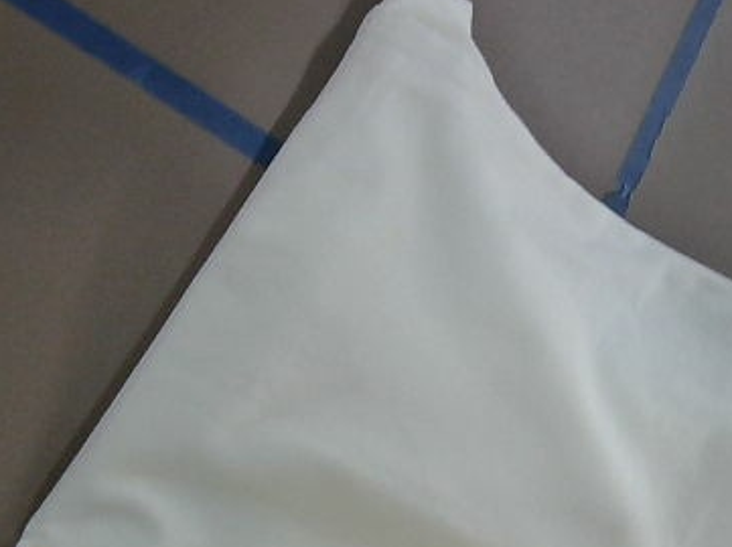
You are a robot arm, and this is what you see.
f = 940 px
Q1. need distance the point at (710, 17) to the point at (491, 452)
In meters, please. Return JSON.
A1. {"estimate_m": 0.192}

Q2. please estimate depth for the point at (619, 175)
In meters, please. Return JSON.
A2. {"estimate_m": 0.345}

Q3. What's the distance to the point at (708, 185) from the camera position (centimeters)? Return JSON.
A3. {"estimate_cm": 35.9}

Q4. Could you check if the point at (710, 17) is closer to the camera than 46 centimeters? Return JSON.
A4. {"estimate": true}

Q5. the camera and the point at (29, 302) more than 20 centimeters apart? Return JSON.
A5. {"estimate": true}

